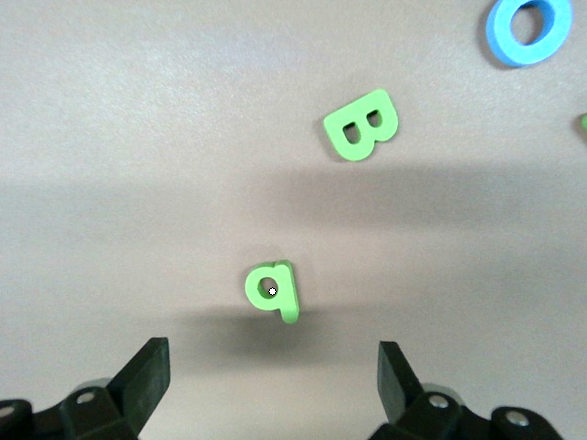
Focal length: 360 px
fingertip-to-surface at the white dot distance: 36 mm
